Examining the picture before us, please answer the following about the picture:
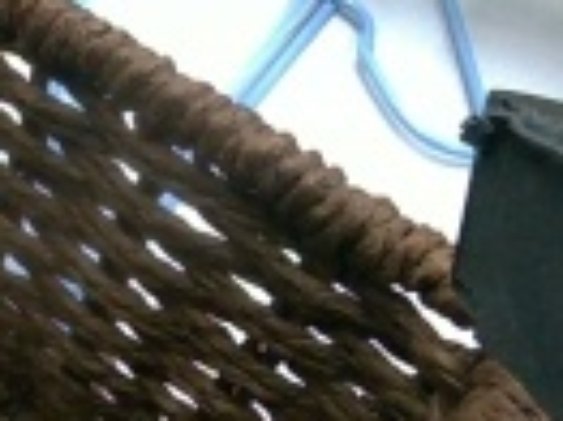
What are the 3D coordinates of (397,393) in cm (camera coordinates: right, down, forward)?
(1.5, 2.5, 13.5)

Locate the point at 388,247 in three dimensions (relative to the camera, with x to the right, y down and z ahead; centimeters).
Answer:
(1.3, 0.5, 12.5)

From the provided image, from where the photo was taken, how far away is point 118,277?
0.162 metres

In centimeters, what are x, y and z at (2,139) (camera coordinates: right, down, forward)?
(-5.1, -1.3, 16.6)

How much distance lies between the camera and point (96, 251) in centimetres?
16.2

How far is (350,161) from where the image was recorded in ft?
1.022

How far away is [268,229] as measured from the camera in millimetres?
139

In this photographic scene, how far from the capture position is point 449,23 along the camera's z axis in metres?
0.374

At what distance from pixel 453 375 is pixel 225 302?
0.132ft

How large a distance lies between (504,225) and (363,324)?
0.114 feet

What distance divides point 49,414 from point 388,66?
194 mm

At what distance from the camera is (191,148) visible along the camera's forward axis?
13.7cm

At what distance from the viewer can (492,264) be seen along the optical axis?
10.8cm

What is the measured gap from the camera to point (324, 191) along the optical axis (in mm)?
129

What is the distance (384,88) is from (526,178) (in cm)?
23.8

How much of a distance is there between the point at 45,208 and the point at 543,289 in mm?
95

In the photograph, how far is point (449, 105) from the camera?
34.3 cm
